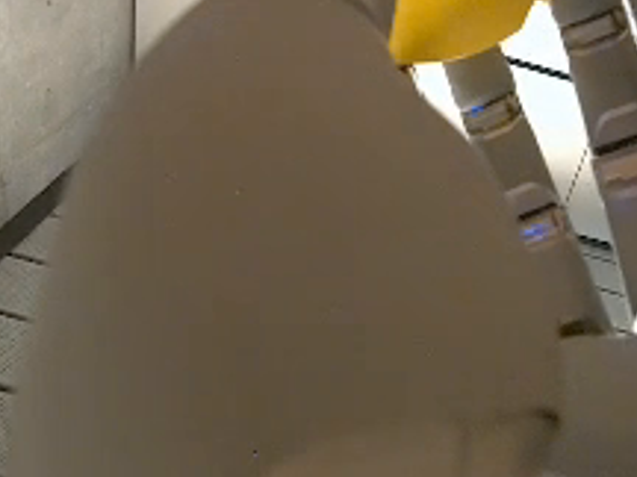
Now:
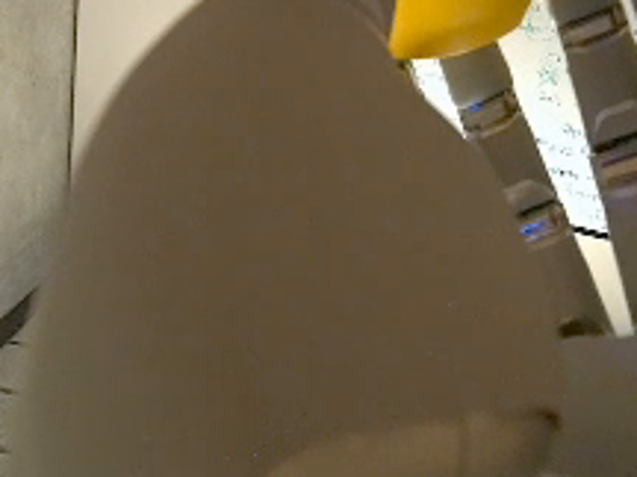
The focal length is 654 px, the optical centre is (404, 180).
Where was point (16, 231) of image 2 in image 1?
[86, 77]
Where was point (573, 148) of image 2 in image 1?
out of view
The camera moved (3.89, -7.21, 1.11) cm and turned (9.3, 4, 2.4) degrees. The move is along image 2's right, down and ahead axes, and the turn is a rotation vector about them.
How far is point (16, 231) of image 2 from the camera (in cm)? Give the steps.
Same point in image 1: (86, 77)
Lens distortion: small, but non-square pixels can throw off triangulation
Depth by eye ≈ 214.0 cm
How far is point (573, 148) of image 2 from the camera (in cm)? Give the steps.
Same point in image 1: out of view, so can't triangulate
Depth by eye ≈ 200.7 cm
